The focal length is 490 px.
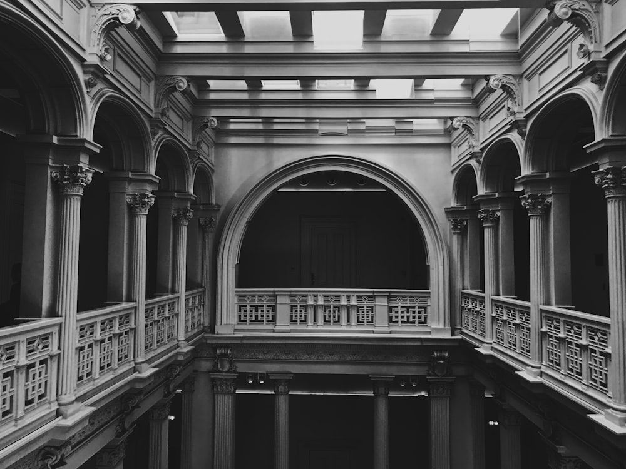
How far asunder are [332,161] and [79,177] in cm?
649

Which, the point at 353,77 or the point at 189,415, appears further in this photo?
the point at 189,415

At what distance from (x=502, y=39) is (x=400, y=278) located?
873 cm

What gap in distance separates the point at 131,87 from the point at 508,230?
6.36 m

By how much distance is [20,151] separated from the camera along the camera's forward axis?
810 cm

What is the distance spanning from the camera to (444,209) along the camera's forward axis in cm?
1061

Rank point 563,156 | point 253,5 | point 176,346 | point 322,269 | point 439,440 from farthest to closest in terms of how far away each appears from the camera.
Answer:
point 322,269, point 439,440, point 176,346, point 563,156, point 253,5

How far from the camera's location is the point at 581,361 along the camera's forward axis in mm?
5375

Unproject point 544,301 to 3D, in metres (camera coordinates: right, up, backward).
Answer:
(3.14, -0.91, -6.59)

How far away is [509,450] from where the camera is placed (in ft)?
26.7

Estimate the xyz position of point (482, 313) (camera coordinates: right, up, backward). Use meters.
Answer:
(3.13, -1.46, -8.95)

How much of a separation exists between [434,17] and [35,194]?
5530 millimetres

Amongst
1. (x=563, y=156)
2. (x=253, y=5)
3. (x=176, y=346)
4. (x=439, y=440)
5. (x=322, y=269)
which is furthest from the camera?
(x=322, y=269)

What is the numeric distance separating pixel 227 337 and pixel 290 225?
555cm

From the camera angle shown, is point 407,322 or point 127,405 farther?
point 407,322

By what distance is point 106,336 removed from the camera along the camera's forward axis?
18.6ft

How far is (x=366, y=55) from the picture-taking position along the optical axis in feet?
23.4

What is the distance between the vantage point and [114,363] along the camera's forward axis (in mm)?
5855

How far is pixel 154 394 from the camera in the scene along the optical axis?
7.69 meters

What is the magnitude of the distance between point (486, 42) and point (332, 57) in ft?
7.34

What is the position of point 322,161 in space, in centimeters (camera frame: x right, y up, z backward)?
(21, 161, -1063)

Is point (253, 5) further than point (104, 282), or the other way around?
point (104, 282)

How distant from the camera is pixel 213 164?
10.8 meters
